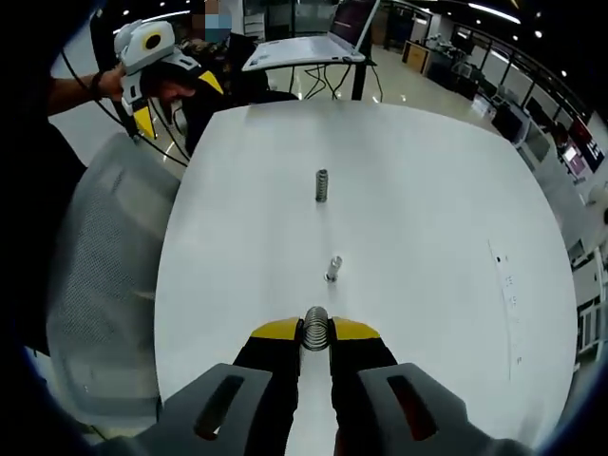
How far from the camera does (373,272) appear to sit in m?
0.25

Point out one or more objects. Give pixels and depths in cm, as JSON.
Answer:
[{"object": "small spring", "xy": [315, 327], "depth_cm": 10.9}]

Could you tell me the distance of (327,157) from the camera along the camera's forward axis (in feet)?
1.12

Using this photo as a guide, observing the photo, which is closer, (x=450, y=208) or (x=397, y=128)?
(x=450, y=208)

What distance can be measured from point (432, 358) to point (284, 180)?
344 millimetres

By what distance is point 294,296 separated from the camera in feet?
0.76

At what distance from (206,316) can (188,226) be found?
143 mm

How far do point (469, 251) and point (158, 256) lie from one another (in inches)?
20.87

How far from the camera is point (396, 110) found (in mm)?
452

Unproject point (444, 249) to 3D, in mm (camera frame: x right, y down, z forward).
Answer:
(204, 27, 261)

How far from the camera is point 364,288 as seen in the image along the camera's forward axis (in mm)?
236

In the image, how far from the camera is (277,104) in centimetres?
44.0

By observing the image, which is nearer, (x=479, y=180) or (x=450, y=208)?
(x=450, y=208)

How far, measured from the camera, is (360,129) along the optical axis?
1.279ft

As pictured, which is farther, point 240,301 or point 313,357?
point 240,301

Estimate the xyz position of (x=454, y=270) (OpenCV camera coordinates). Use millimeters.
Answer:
(217, 58, 246)

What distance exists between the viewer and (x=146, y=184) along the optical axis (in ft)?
0.84

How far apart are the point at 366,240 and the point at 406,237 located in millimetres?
63
